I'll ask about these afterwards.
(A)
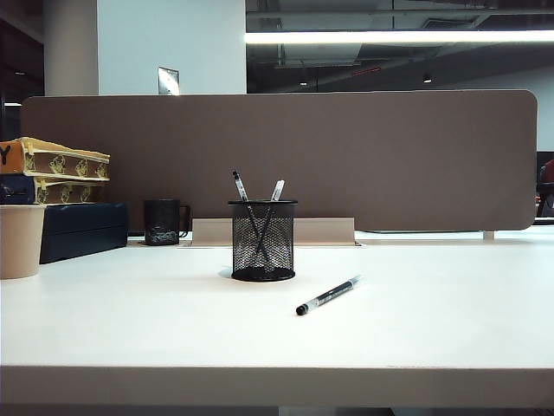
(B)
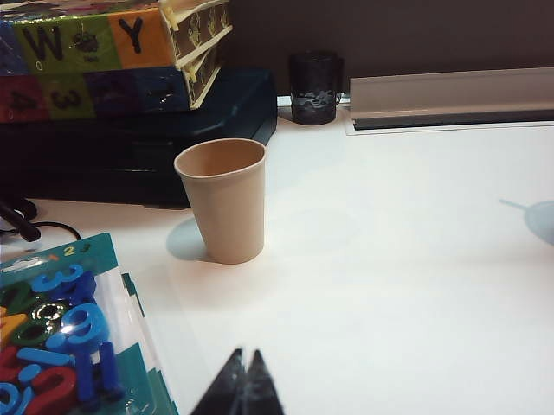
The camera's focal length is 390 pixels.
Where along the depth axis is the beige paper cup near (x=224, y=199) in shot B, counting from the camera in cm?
30.6
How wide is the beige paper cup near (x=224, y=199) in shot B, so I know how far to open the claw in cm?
6.2
